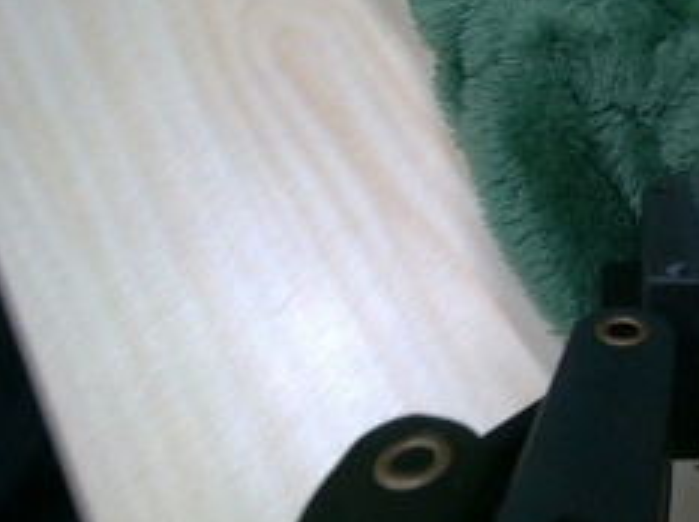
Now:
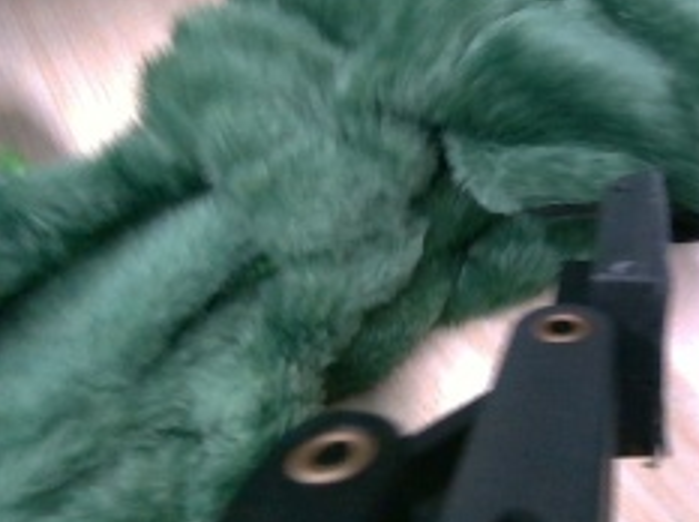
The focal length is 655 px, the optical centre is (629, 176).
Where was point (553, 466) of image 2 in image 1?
on the gripper
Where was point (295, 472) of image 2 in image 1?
on the gripper
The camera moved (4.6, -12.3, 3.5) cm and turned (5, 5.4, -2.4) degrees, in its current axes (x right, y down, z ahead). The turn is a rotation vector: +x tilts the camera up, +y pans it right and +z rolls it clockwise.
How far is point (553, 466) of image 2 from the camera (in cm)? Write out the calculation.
Match in image 1: it moves with the camera, so can't triangulate
Estimated depth ≈ 5.0 cm
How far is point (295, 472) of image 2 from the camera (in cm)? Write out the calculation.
Match in image 1: it moves with the camera, so can't triangulate
Estimated depth ≈ 5.4 cm
